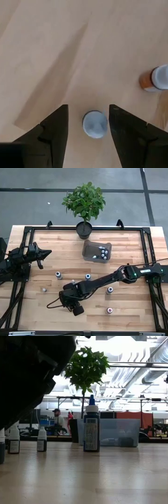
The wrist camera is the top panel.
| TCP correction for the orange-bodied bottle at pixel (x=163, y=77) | right by 5.0 cm; up by 2.3 cm |
